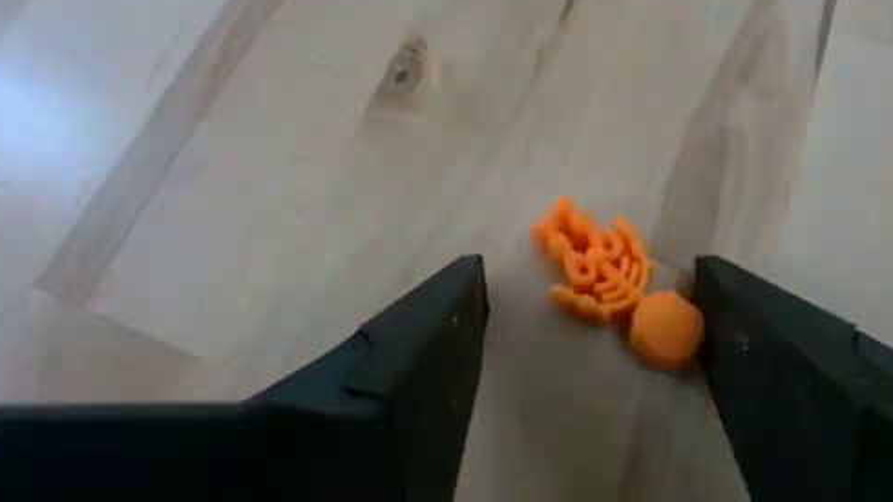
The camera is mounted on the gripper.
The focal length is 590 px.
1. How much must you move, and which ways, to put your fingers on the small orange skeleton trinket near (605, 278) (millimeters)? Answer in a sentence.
To land the fingertips on the small orange skeleton trinket near (605, 278), translate the gripper 2 mm right, 3 mm up and 5 mm back.
